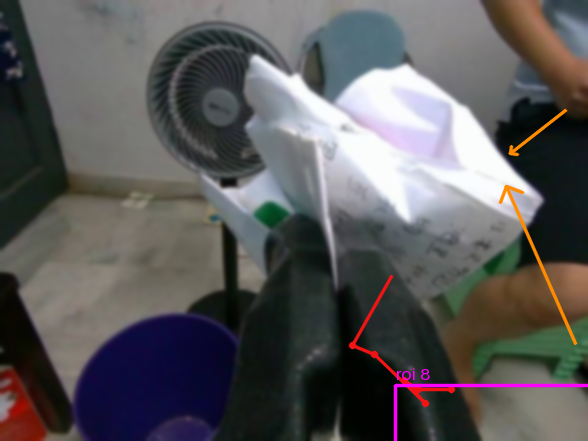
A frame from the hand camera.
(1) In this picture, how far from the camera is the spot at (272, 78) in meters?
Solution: 0.099 metres
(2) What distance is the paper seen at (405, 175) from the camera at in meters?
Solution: 0.091 metres
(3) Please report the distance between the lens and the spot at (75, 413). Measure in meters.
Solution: 0.546 metres
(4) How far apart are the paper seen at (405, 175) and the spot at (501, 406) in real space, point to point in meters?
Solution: 1.043 metres
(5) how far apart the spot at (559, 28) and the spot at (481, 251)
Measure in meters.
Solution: 0.901 metres
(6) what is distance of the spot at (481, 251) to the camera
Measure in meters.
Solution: 0.092 metres
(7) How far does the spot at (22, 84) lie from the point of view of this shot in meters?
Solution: 1.234 metres
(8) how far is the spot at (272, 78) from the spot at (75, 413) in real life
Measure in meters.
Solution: 0.632 metres
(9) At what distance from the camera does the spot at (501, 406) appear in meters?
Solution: 0.895 metres
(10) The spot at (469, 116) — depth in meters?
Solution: 0.098 metres
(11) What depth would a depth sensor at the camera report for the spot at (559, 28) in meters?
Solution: 0.742 metres
